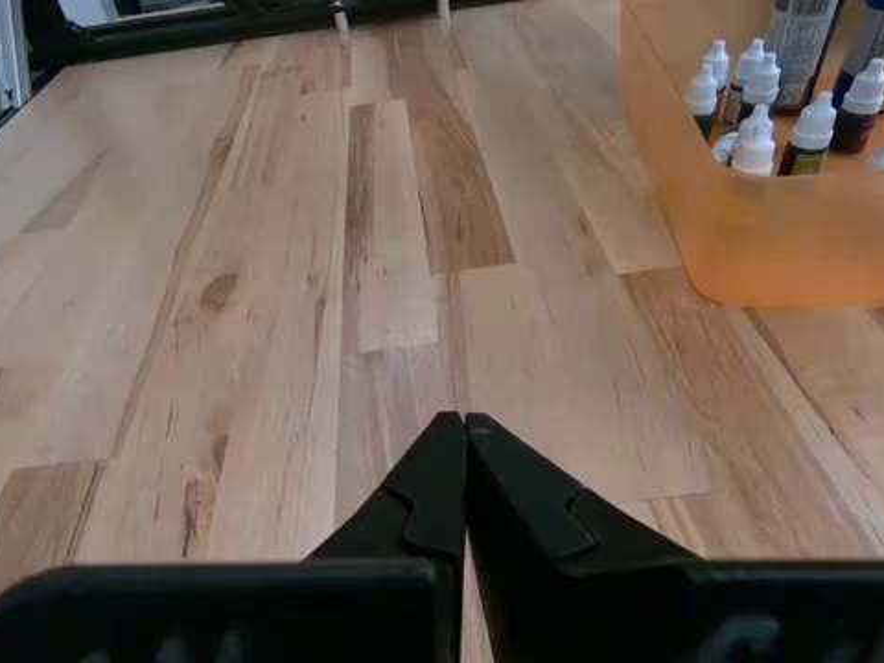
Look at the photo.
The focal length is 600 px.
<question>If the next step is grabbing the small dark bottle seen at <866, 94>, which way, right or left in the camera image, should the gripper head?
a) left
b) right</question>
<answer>b)</answer>
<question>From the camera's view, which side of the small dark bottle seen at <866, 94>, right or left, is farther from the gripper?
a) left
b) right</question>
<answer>b)</answer>
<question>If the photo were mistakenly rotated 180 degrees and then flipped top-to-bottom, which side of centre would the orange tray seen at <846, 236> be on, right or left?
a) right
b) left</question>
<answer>b)</answer>
